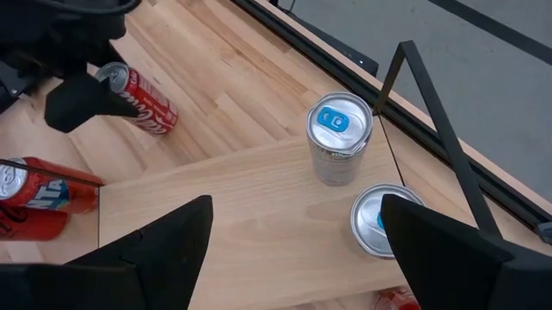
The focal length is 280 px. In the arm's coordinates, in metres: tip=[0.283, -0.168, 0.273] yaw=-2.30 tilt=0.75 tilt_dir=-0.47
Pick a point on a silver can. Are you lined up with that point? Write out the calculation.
Silver can: pixel (366, 225)
Spot straight below the gripper: (329, 243)
Offset right in the picture ≈ 0.032 m
Offset up in the picture ≈ 0.003 m
Picture right, in the arm's axes = (cos(yaw), sin(yaw)) = (cos(-2.30), sin(-2.30)) = (-0.666, -0.746)
Picture up, in the arm's axes = (-sin(yaw), cos(yaw)) = (0.746, -0.666)
Move = offset right · picture right + offset up · picture up = 0.032 · (-0.666, -0.746) + 0.003 · (0.746, -0.666) = (-0.019, -0.026) m
New position = tip + move = (0.283, -0.168) + (-0.019, -0.026) = (0.264, -0.194) m
Length of the move = √((-0.019)² + (-0.026)²) = 0.032 m
Lined up (within 0.02 m)? 0.032 ≥ 0.02, so no
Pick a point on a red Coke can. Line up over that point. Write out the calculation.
Red Coke can: pixel (390, 297)
Spot straight below the gripper: (329, 243)
Offset right in the picture ≈ 0.060 m
Offset up in the picture ≈ -0.055 m
Picture right, in the arm's axes = (cos(yaw), sin(yaw)) = (cos(-2.30), sin(-2.30)) = (-0.666, -0.746)
Picture up, in the arm's axes = (-sin(yaw), cos(yaw)) = (0.746, -0.666)
Move = offset right · picture right + offset up · picture up = 0.060 · (-0.666, -0.746) + (-0.055) · (0.746, -0.666) = (-0.081, -0.008) m
New position = tip + move = (0.283, -0.168) + (-0.081, -0.008) = (0.202, -0.176) m
Length of the move = √((-0.081)² + (-0.008)²) = 0.081 m
Lined up to begin with (within 0.02 m)? 0.081 ≥ 0.02, so no
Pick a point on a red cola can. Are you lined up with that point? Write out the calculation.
Red cola can: pixel (31, 189)
Spot straight below the gripper: (329, 243)
Offset right in the picture ≈ -0.357 m
Offset up in the picture ≈ 0.060 m
Picture right, in the arm's axes = (cos(yaw), sin(yaw)) = (cos(-2.30), sin(-2.30)) = (-0.666, -0.746)
Picture up, in the arm's axes = (-sin(yaw), cos(yaw)) = (0.746, -0.666)
Move = offset right · picture right + offset up · picture up = -0.357 · (-0.666, -0.746) + 0.060 · (0.746, -0.666) = (0.283, 0.226) m
New position = tip + move = (0.283, -0.168) + (0.283, 0.226) = (0.566, 0.058) m
Length of the move = √(0.283² + 0.226²) = 0.362 m
Lined up (within 0.02 m)? 0.362 ≥ 0.02, so no
